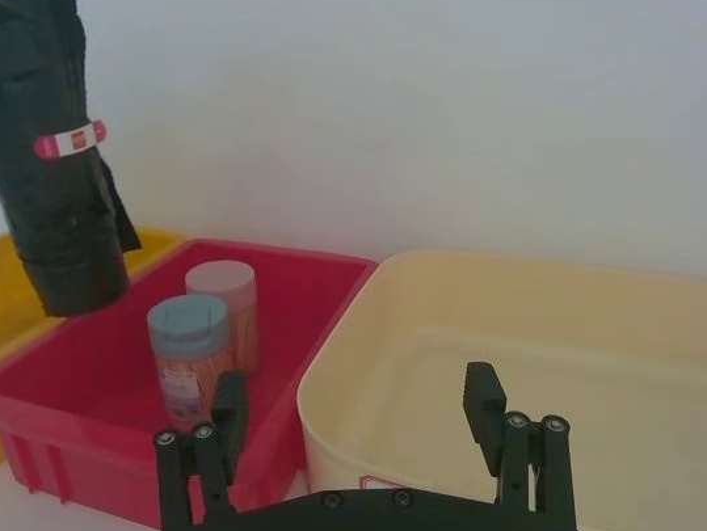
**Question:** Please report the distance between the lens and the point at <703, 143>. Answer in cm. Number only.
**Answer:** 35.3

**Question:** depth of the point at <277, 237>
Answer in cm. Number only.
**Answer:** 48.3

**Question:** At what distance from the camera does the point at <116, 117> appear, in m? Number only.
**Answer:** 0.484

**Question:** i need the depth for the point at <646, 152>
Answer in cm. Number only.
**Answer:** 36.6

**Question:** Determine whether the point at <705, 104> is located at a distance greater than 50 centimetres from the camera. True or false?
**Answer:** False.

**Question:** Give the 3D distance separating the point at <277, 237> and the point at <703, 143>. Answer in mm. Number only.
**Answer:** 337

